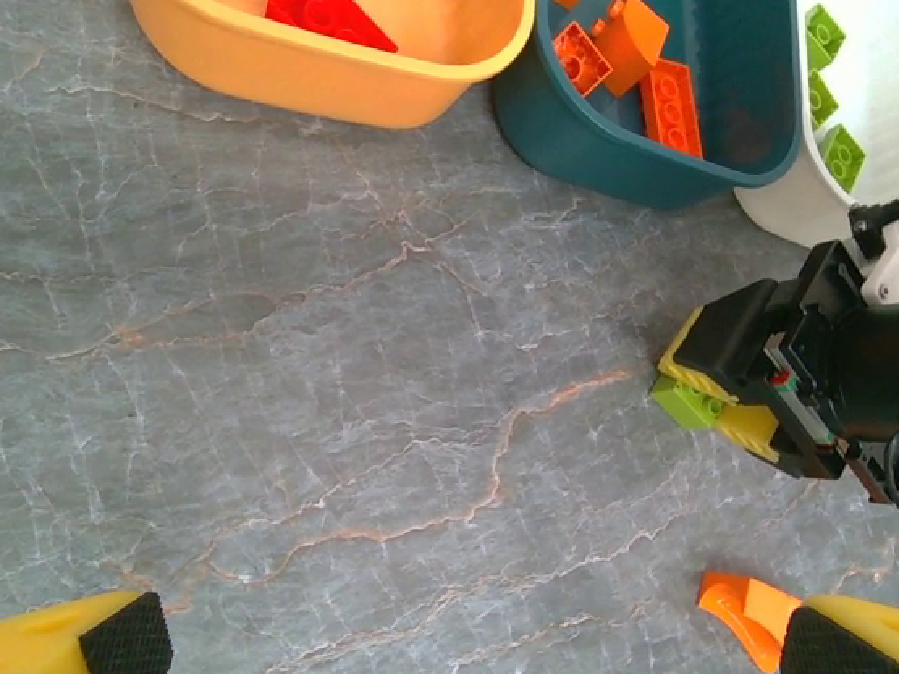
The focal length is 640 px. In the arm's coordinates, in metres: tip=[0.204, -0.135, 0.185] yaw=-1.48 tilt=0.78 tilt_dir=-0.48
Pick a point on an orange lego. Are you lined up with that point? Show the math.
Orange lego: pixel (584, 65)
Spot straight below the gripper: (268, 553)
Offset right in the picture ≈ 0.144 m
Offset up in the picture ≈ 0.243 m
Picture right, in the arm's axes = (cos(yaw), sin(yaw)) = (cos(-1.48), sin(-1.48)) = (0.091, -0.996)
Picture up, in the arm's axes = (-sin(yaw), cos(yaw)) = (0.996, 0.091)
Move = offset right * picture right + offset up * picture up = 0.144 * (0.091, -0.996) + 0.243 * (0.996, 0.091) = (0.255, -0.121) m
New position = tip + move = (0.204, -0.135) + (0.255, -0.121) = (0.459, -0.256) m
Distance to move = sqrt(0.255^2 + (-0.121)^2) = 0.282 m
Lined up (within 0.02 m)? 0.282 >= 0.02, so no
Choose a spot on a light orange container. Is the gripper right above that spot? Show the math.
Light orange container: pixel (455, 44)
Spot straight below the gripper: (268, 553)
Offset right in the picture ≈ 0.077 m
Offset up in the picture ≈ 0.244 m
Picture right, in the arm's axes = (cos(yaw), sin(yaw)) = (cos(-1.48), sin(-1.48)) = (0.091, -0.996)
Picture up, in the arm's axes = (-sin(yaw), cos(yaw)) = (0.996, 0.091)
Move = offset right * picture right + offset up * picture up = 0.077 * (0.091, -0.996) + 0.244 * (0.996, 0.091) = (0.250, -0.054) m
New position = tip + move = (0.204, -0.135) + (0.250, -0.054) = (0.454, -0.189) m
Distance to move = sqrt(0.250^2 + (-0.054)^2) = 0.256 m
Lined up (within 0.02 m)? 0.256 >= 0.02, so no
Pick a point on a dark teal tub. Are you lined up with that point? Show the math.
Dark teal tub: pixel (739, 44)
Spot straight below the gripper: (268, 553)
Offset right in the picture ≈ 0.253 m
Offset up in the picture ≈ 0.286 m
Picture right, in the arm's axes = (cos(yaw), sin(yaw)) = (cos(-1.48), sin(-1.48)) = (0.091, -0.996)
Picture up, in the arm's axes = (-sin(yaw), cos(yaw)) = (0.996, 0.091)
Move = offset right * picture right + offset up * picture up = 0.253 * (0.091, -0.996) + 0.286 * (0.996, 0.091) = (0.308, -0.226) m
New position = tip + move = (0.204, -0.135) + (0.308, -0.226) = (0.512, -0.361) m
Distance to move = sqrt(0.308^2 + (-0.226)^2) = 0.382 m
Lined up (within 0.02 m)? 0.382 >= 0.02, so no
